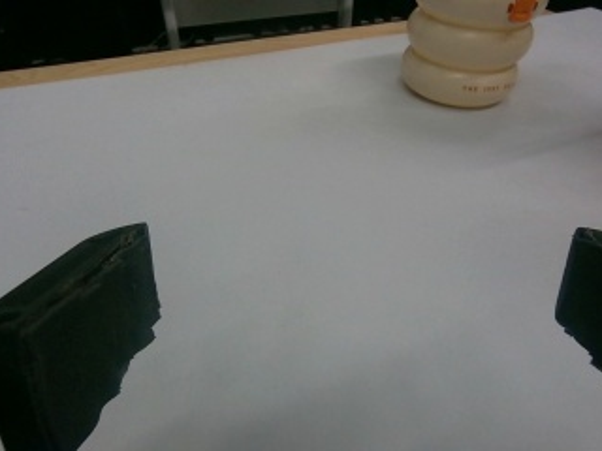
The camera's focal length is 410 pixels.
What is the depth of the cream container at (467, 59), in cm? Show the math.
Physical span ≈ 9.6 cm
Edge pixels: (403, 54), (523, 54)
Apparent span = 523 - 403 = 120 px
Depth = focal length × physical span / apparent span = 410 × 9.6 / 120 = 32.8 cm
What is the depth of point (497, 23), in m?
0.299
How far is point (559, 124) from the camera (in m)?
0.339
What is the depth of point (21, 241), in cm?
22.0
